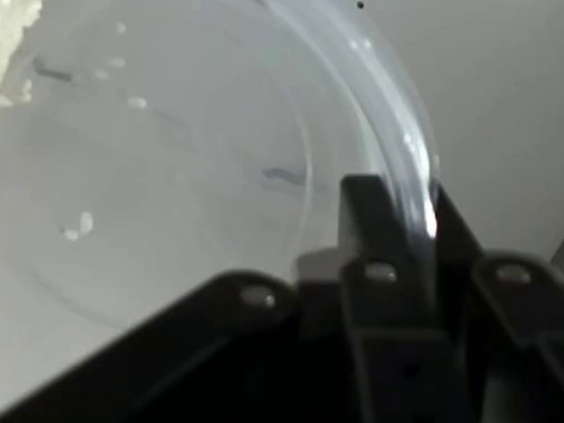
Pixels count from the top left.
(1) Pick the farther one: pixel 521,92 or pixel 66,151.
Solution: Pixel 521,92.
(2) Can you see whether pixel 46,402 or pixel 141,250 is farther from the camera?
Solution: Pixel 141,250.
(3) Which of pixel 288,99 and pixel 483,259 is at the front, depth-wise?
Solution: Pixel 483,259.
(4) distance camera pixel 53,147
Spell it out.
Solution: Nineteen centimetres.
